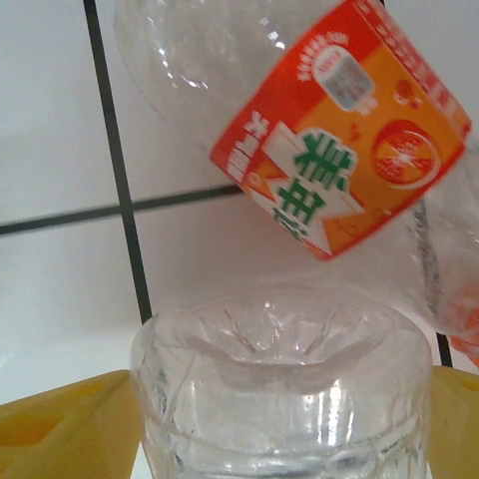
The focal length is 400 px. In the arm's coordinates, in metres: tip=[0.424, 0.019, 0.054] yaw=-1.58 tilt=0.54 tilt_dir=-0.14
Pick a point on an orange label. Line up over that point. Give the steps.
Orange label: at (352, 129)
Spot straight below the gripper: (271, 360)
Error right in the picture: about 0.016 m
Error up in the picture: about 0.057 m
Picture right, in the arm's axes = (cos(yaw), sin(yaw)) = (cos(-1.58), sin(-1.58)) = (-0.009, -1.000)
Picture up, in the arm's axes = (-sin(yaw), cos(yaw)) = (1.000, -0.009)
Move = error right * picture right + error up * picture up = 0.016 * (-0.009, -1.000) + 0.057 * (1.000, -0.009) = (0.057, -0.017) m
New position = tip + move = (0.424, 0.019) + (0.057, -0.017) = (0.481, 0.002) m
Length of the move = sqrt(0.057^2 + (-0.017)^2) = 0.059 m
Lined up to begin with (within 0.02 m)? 0.059 >= 0.02, so no
